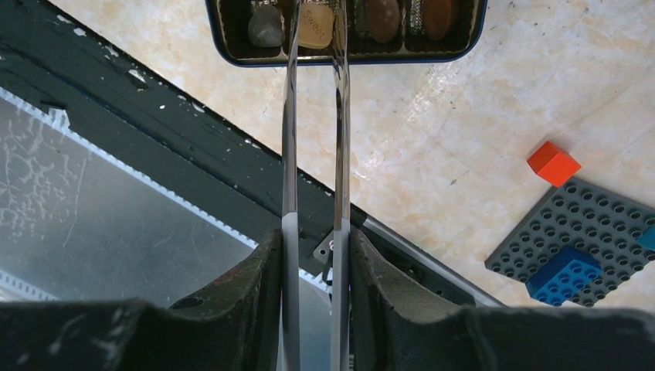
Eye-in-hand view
[request] which one closer to camera, the point at (104, 104) or the point at (486, 301)?
[reply] the point at (104, 104)
[request] Camera distance of the point at (89, 113)? No need to be exact. Don't use digits.
[reply] fourteen inches
[request] Along the viewing direction, how far away is the point at (203, 298)? No need to be exact. Don't use digits.
[reply] three inches
[request] What's the distance between the point at (486, 301) and the point at (104, 104)? No need to be exact. Don't use digits.
[reply] nineteen inches
[request] How much more depth does the point at (137, 236) have than the point at (399, 217)? No need to be exact. Don't use digits.
[reply] three inches
[request] I want to know how far the point at (163, 211) is from the camera. No need to be exact. Don't use digits.
[reply] sixteen inches
[request] How far apart, point to point, are the point at (399, 217) and the point at (89, 113)? No need to be exact. Don't use digits.
[reply] fourteen inches
